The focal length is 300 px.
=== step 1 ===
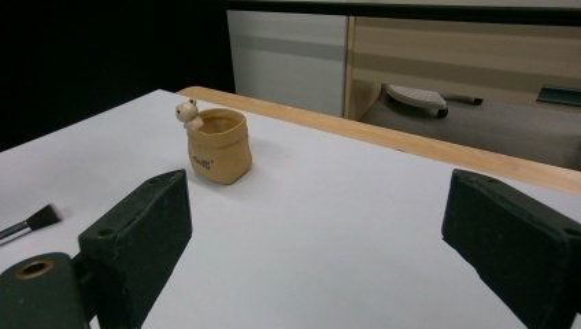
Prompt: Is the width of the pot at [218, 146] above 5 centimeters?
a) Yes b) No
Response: a) Yes

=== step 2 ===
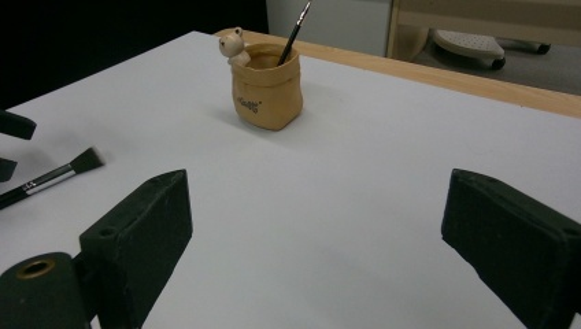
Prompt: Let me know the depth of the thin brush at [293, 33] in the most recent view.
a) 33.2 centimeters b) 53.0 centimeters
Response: a) 33.2 centimeters

